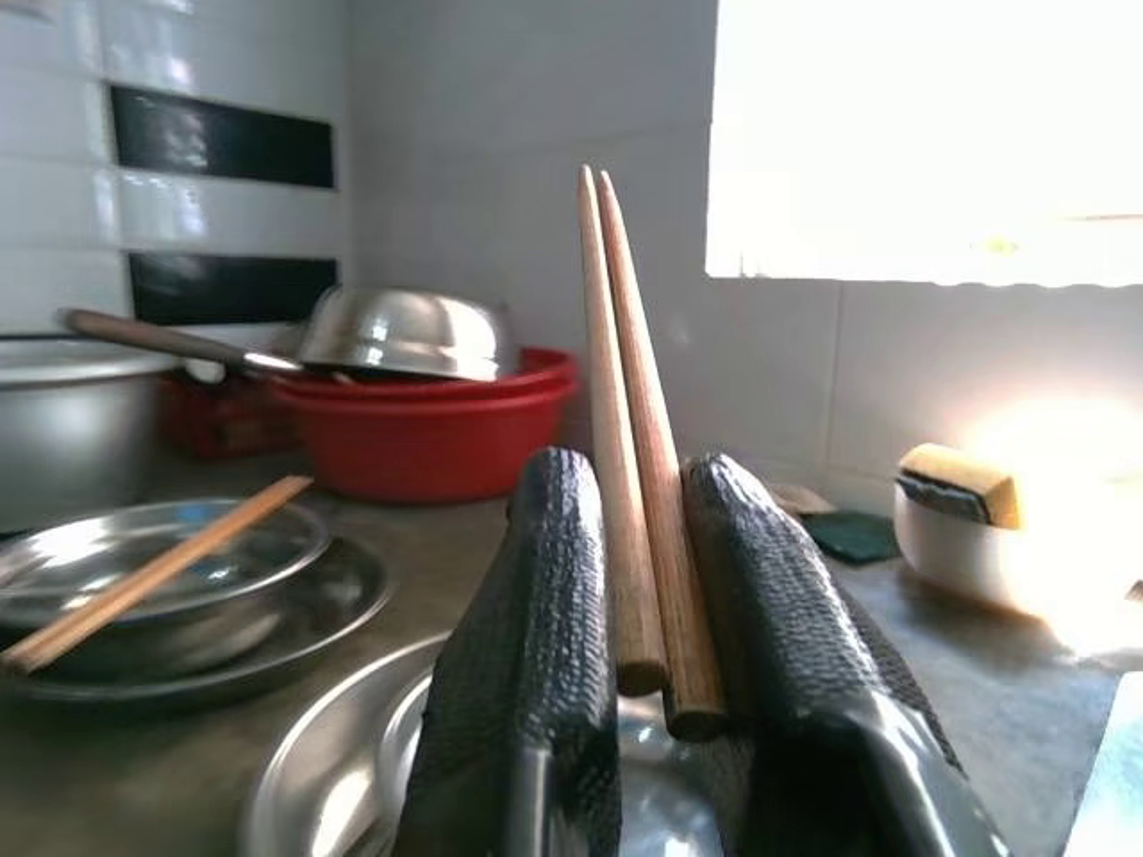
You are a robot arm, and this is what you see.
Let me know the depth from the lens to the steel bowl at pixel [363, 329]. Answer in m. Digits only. 0.604
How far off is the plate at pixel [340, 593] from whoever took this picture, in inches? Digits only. 14.6
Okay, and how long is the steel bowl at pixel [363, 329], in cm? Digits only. 18.0
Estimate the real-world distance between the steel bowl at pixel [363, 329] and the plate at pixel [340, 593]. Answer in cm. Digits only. 29.1
